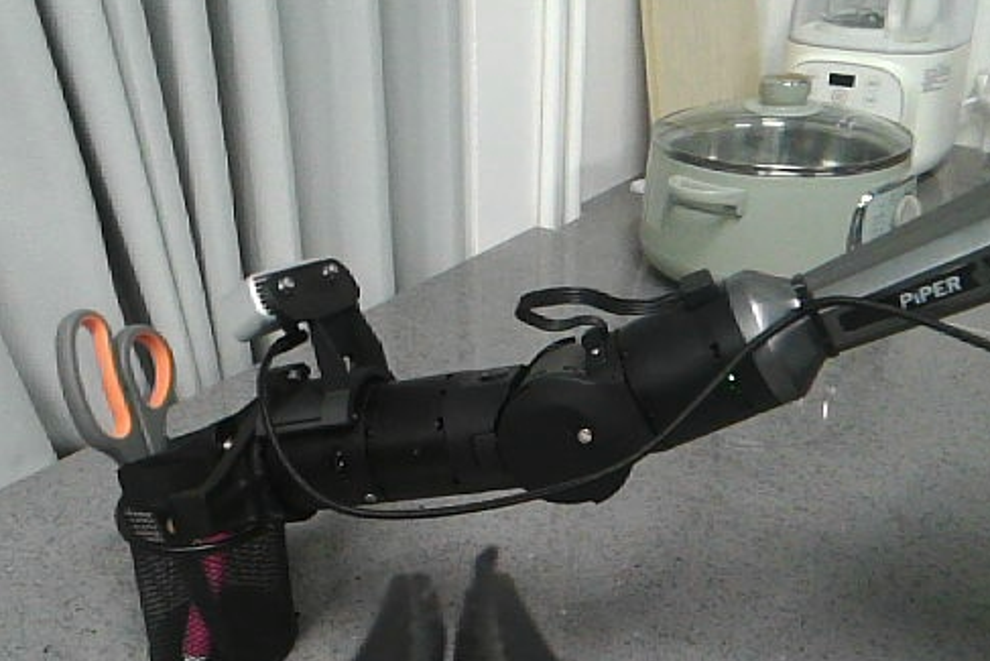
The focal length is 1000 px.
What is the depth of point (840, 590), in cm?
59.2
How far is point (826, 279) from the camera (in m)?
0.388
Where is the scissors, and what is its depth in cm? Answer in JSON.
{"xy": [135, 436], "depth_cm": 48.6}
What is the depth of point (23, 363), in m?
0.735
